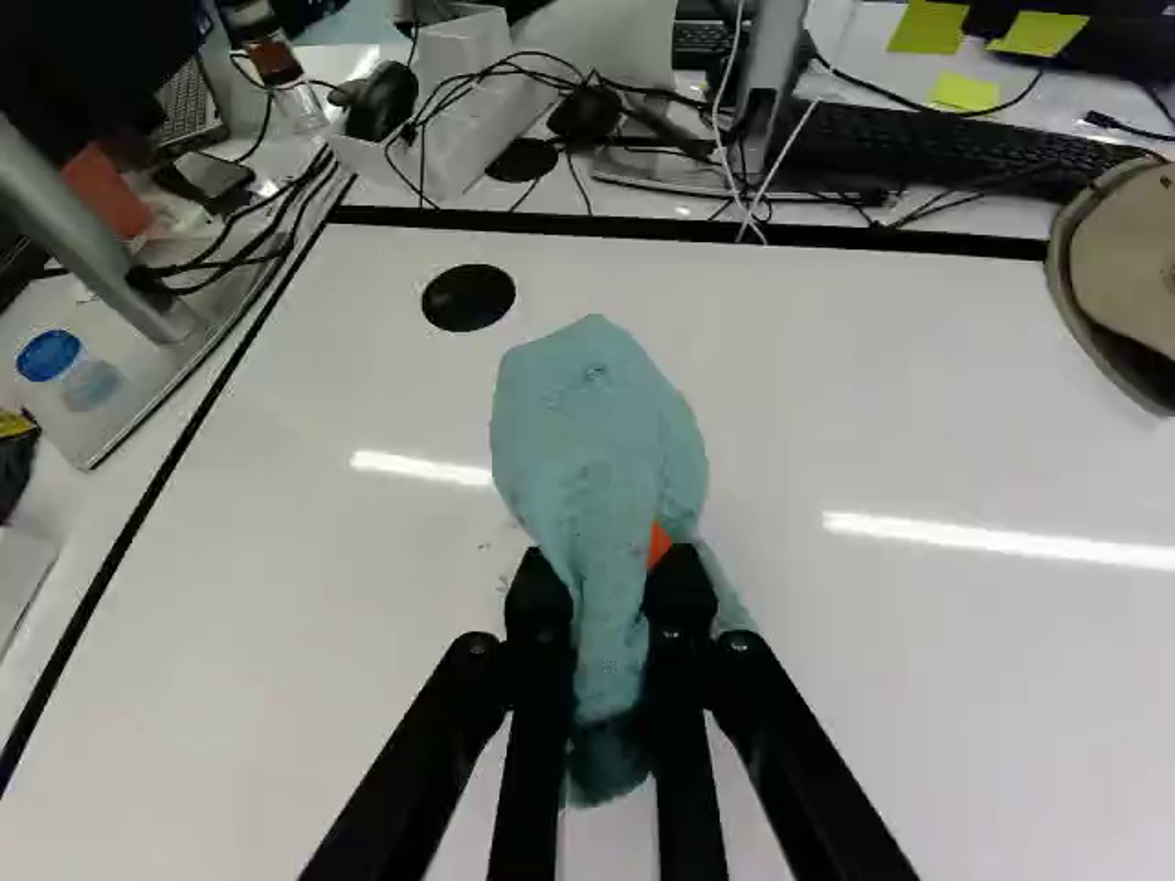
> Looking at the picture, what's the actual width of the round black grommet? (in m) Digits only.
0.087
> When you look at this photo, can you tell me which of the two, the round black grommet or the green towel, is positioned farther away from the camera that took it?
round black grommet
